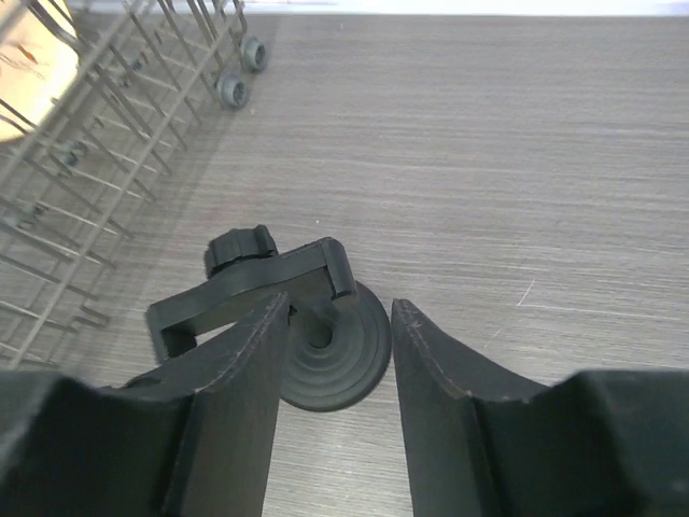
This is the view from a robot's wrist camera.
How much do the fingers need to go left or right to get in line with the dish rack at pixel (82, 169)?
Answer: left 27.4 cm
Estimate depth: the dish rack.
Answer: approx. 43.6 cm
